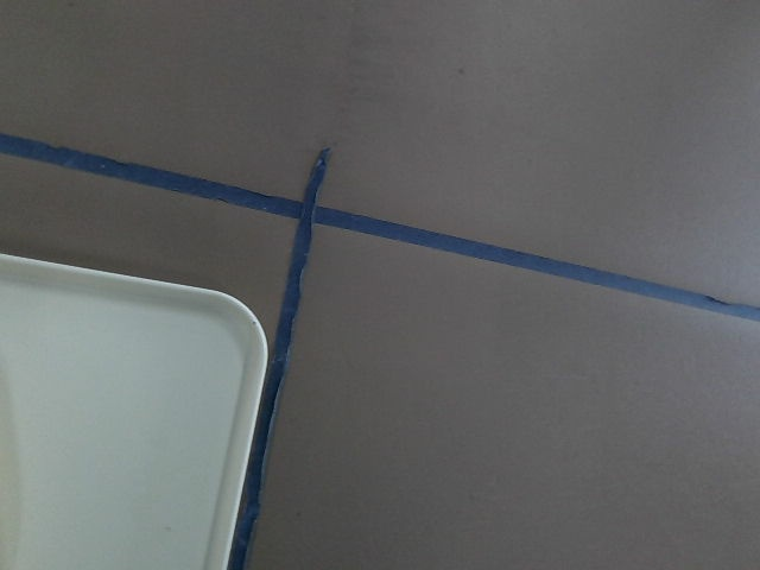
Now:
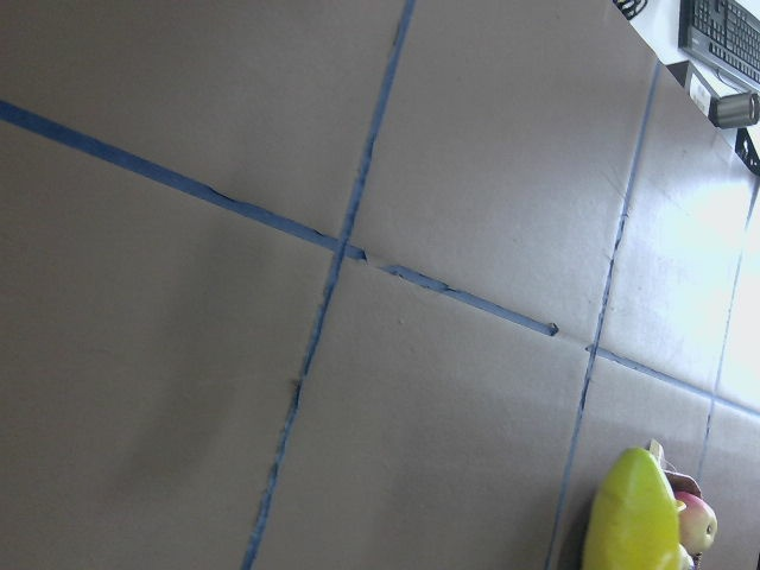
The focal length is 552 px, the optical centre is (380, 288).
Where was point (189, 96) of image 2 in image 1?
[683, 221]
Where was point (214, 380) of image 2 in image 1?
[742, 478]
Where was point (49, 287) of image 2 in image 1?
[615, 411]
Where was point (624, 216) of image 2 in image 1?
out of view
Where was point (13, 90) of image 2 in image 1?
[572, 254]
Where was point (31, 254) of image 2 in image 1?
[601, 385]
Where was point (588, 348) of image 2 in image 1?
out of view
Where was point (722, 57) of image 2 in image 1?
out of view
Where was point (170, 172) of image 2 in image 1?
[680, 292]
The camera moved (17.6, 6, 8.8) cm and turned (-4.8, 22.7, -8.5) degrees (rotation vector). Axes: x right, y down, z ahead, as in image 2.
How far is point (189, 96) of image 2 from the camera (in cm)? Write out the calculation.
Match in image 1: (683, 221)
Lens distortion: small
With the camera's turn undone = (683, 221) rotated by (4.8, -22.7, 8.5) degrees = (450, 210)
Shift in x = 450 - 189 = 261 px
Pixels from centre = 450 - 380 = 70 px
Depth = (focal length * move right - pixels from centre * move ahead) / shift = (552 * 17.6 - 70 * 8.8) / 261 = (9715.2 - 616) / 261 = 9099.2 / 261 = 34.9 cm
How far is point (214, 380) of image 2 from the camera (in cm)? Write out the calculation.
Match in image 1: (742, 478)
Lens distortion: small
With the camera's turn undone = (742, 478) rotated by (4.8, -22.7, 8.5) degrees = (456, 433)
Shift in x = 456 - 214 = 242 px
Pixels from centre = 456 - 380 = 76 px
Depth = (focal length * move right - pixels from centre * move ahead) / shift = (552 * 17.6 - 76 * 8.8) / 242 = (9715.2 - 668.8) / 242 = 9046.4 / 242 = 37.4 cm
